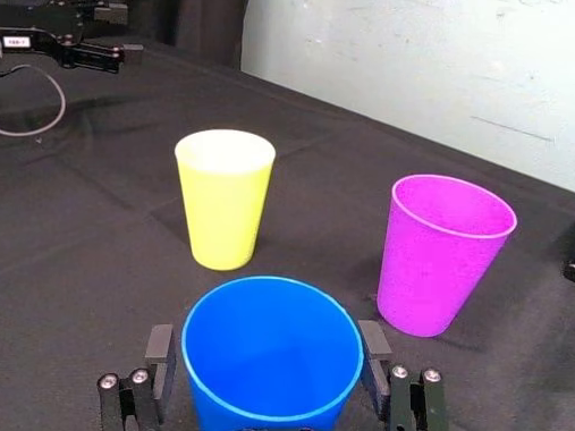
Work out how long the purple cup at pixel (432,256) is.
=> Around 95 mm.
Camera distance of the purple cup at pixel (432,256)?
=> Around 227 mm.
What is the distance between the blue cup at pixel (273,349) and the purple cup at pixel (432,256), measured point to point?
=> Around 96 mm.
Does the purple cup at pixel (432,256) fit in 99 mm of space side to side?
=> Yes.
